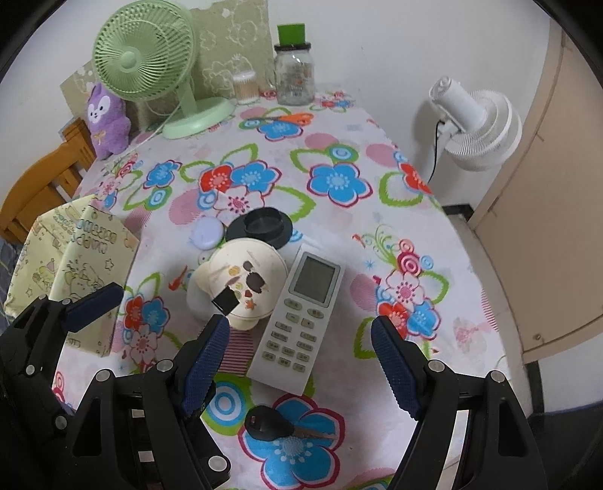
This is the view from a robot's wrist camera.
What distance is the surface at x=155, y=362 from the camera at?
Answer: 0.178 meters.
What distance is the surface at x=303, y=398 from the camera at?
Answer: 0.161 meters.
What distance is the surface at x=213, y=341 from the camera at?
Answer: 0.092 meters.
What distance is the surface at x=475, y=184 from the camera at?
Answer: 0.905 meters.
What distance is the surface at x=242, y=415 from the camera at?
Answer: 0.156 meters.
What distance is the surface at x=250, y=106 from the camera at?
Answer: 0.423 meters.
